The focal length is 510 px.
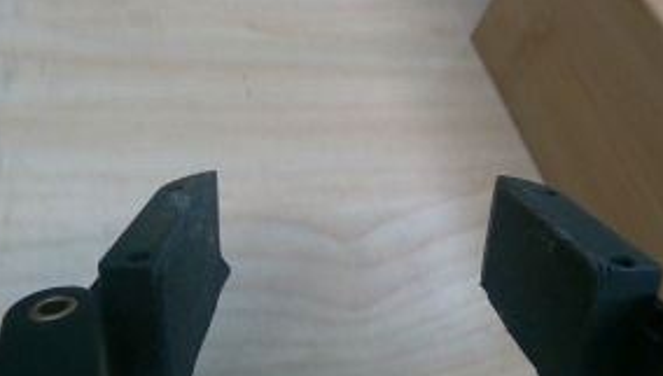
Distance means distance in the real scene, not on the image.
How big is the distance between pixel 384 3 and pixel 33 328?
0.231 metres

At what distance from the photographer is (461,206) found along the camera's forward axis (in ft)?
0.643

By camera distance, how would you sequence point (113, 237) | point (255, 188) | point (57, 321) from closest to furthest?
point (57, 321), point (113, 237), point (255, 188)

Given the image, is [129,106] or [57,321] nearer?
[57,321]

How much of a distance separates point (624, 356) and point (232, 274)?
0.116 metres

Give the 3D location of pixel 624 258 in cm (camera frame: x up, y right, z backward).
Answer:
(-1.0, 4.1, -7.3)

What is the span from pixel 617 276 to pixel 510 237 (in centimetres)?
2.5

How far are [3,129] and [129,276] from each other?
142 millimetres

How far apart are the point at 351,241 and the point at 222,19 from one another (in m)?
0.119

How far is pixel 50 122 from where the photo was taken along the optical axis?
0.179m

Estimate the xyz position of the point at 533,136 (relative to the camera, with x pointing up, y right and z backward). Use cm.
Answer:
(2.1, 8.4, -21.5)

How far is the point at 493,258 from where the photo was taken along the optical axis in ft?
0.328

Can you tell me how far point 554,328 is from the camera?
0.080 m

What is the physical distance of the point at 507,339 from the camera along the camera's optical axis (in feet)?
0.559

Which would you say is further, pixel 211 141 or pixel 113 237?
pixel 211 141

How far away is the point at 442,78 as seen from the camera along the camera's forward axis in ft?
0.764

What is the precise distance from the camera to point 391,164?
20.0 centimetres

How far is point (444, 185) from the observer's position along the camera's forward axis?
0.656 feet

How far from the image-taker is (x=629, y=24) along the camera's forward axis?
0.552ft

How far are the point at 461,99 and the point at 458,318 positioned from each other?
102mm

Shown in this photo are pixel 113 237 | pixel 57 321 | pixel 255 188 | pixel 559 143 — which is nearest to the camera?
pixel 57 321

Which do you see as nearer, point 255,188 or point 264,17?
point 255,188

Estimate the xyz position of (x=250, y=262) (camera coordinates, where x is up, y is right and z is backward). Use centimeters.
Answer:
(-2.5, -2.7, -16.6)
